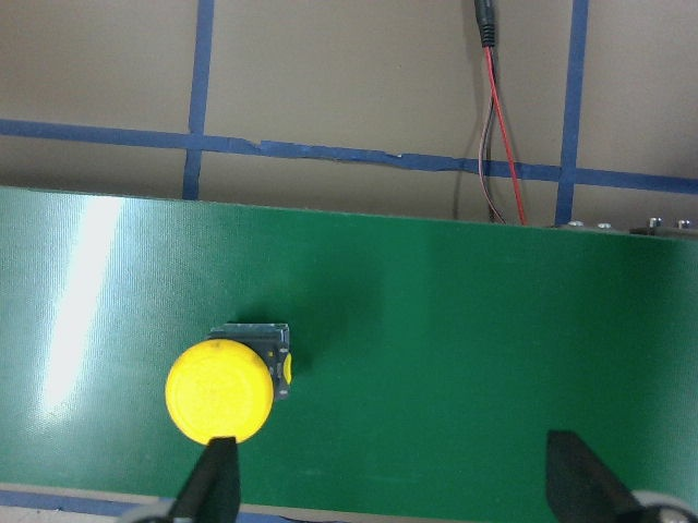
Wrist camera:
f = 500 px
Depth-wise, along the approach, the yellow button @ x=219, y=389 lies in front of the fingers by 2.8 centimetres.
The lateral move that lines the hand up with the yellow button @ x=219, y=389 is 6.1 centimetres left.
